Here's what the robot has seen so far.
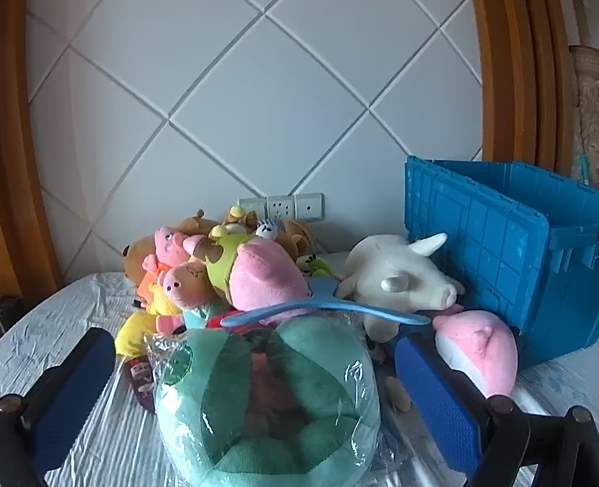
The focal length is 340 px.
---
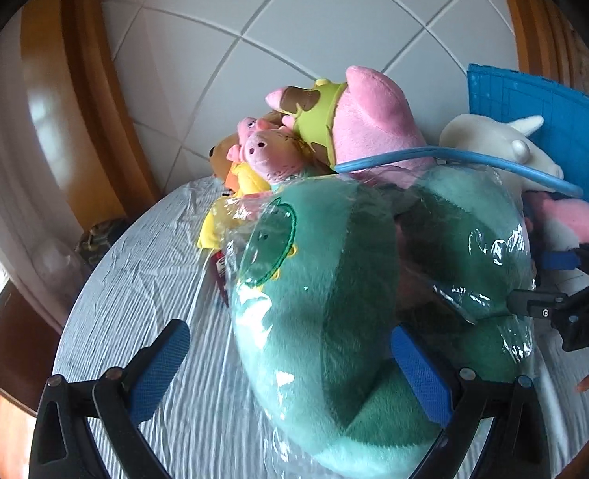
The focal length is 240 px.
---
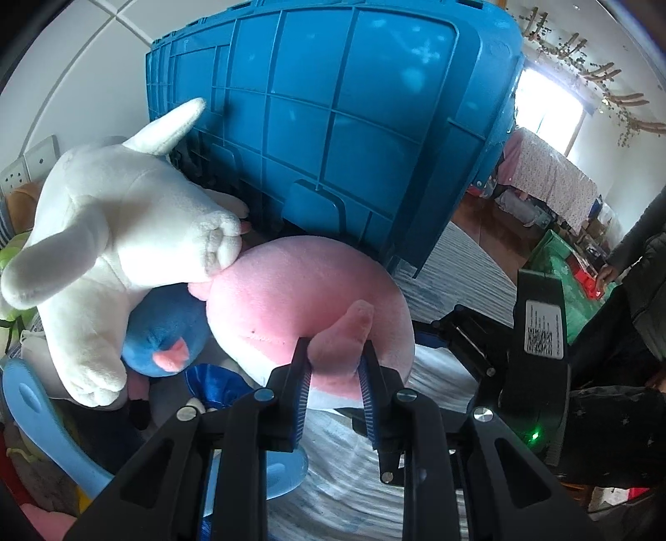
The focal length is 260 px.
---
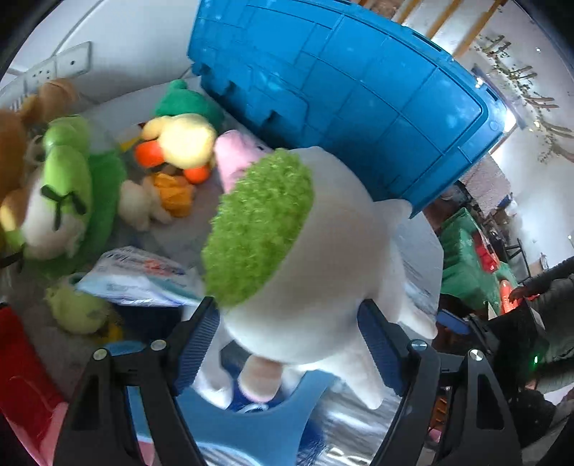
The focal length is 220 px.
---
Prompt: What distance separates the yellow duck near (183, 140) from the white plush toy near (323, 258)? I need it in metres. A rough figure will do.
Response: ~0.22 metres.

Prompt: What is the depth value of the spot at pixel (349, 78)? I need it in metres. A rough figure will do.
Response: ~0.18 metres.

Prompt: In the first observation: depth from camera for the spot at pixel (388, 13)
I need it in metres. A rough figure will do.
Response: ~0.86 metres.

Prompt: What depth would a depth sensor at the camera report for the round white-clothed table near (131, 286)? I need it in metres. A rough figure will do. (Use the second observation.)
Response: ~0.37 metres.

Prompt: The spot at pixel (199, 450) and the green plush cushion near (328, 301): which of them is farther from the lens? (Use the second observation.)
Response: The spot at pixel (199, 450).

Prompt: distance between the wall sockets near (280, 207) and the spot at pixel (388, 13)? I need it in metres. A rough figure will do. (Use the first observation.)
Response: ~0.72 metres.

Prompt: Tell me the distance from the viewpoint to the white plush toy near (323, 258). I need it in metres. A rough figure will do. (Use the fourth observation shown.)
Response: ~0.11 metres.

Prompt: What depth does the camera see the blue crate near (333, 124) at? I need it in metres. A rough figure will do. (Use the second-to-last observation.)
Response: ~0.13 metres.

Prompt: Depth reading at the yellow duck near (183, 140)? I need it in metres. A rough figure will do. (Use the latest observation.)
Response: ~0.22 metres.

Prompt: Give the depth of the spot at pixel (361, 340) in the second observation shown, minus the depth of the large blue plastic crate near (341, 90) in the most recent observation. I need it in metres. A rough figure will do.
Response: -0.07 metres.

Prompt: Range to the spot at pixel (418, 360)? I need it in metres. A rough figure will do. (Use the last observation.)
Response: ~0.06 metres.

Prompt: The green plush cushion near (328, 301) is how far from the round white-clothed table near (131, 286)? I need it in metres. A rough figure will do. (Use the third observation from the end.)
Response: ~0.41 metres.

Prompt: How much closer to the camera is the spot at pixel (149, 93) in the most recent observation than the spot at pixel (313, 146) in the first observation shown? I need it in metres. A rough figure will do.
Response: 0.60 metres.

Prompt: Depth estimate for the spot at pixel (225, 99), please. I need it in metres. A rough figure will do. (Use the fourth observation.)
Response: ~0.33 metres.

